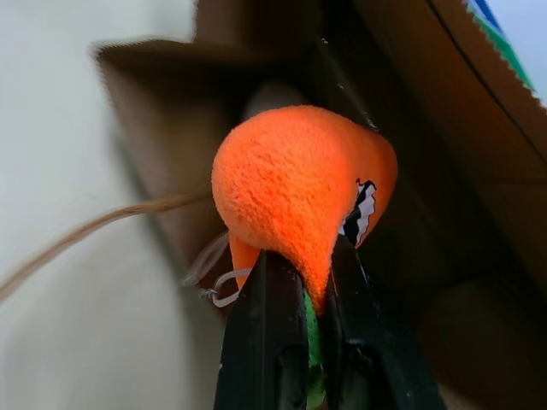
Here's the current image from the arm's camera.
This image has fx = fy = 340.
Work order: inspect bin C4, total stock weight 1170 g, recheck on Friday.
### What's the length of the vector from the orange plush toy seen at 299,192 to point 326,387 (metres)? Answer in JSON.
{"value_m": 0.040}

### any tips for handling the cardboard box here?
Keep the gripper clear of the open flaps and don't press hard on the sides, since cardboard bends easily.

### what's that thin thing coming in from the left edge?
It's a thin tan cord or string-like strand.

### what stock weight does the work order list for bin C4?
The work order lists 1170 g for bin C4.

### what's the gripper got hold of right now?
It's holding a fuzzy orange plush toy with a black-and-white zigzag print on its side.

